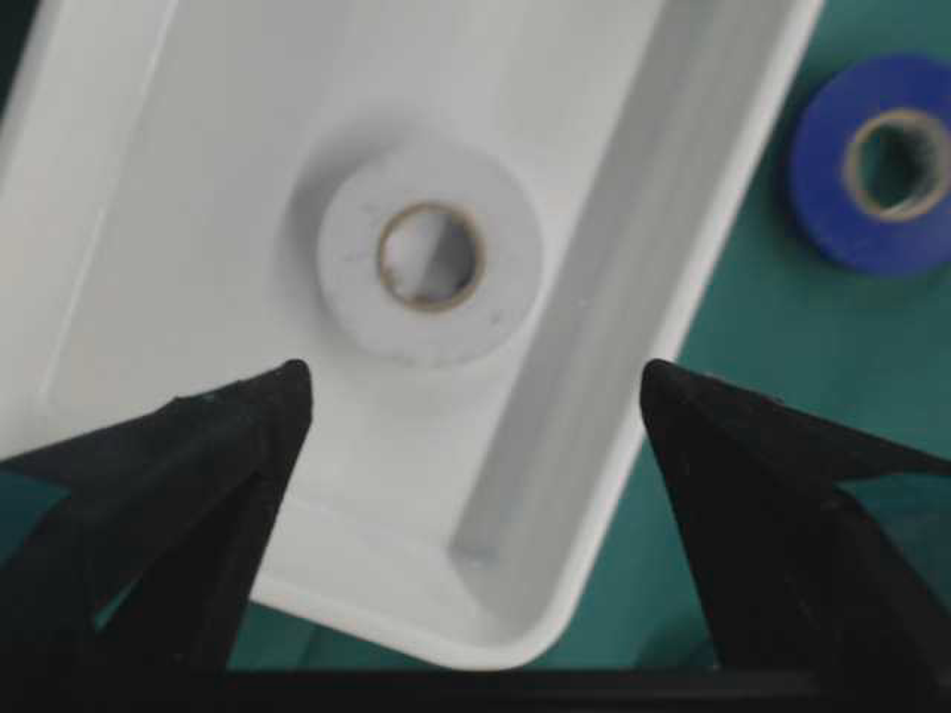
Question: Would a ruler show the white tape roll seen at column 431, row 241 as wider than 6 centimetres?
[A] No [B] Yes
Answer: B

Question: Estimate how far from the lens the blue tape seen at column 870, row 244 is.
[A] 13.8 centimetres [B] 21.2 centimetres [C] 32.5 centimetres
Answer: C

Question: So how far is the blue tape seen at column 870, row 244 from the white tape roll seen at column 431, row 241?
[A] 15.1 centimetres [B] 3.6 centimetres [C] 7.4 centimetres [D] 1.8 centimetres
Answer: A

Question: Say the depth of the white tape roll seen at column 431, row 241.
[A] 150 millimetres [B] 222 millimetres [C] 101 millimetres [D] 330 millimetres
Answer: D

